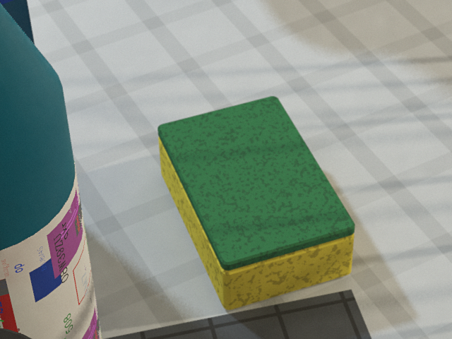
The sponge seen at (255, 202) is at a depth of 57.0 centimeters.
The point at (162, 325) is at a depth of 56.2 centimeters.
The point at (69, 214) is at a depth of 41.8 centimeters.
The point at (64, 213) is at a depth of 41.4 centimeters.
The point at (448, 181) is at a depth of 62.9 centimeters.
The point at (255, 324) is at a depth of 56.1 centimeters.
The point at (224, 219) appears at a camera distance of 56.2 centimeters.
